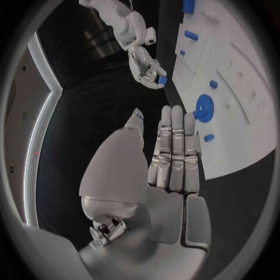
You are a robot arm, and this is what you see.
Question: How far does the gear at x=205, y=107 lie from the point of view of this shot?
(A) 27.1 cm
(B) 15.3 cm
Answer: (B)

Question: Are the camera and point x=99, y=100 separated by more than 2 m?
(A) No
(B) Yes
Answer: (A)

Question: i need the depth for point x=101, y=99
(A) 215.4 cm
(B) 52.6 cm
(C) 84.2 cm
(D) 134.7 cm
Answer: (C)

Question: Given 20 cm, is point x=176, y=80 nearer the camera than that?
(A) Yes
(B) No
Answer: (B)

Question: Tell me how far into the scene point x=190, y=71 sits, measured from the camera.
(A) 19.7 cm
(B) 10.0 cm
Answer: (A)

